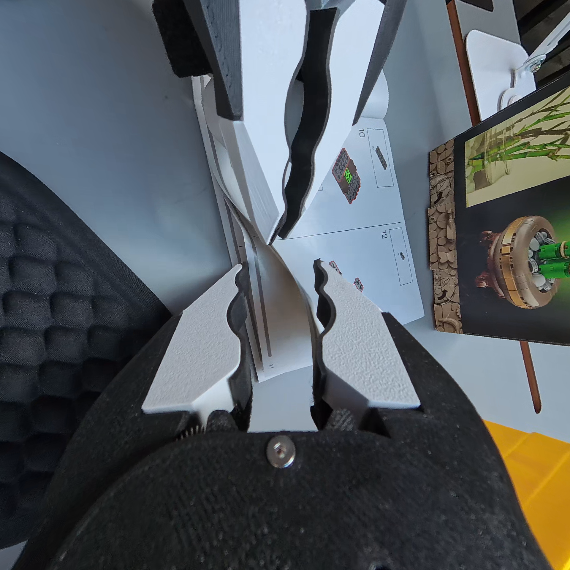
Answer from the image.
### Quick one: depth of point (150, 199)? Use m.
About 0.147 m

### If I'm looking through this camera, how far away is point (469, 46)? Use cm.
About 29.3 cm

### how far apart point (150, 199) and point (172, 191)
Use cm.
About 1.4 cm

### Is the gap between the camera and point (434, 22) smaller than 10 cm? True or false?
False

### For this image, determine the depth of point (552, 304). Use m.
About 0.168 m

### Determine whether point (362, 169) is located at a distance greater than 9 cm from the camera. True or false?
True

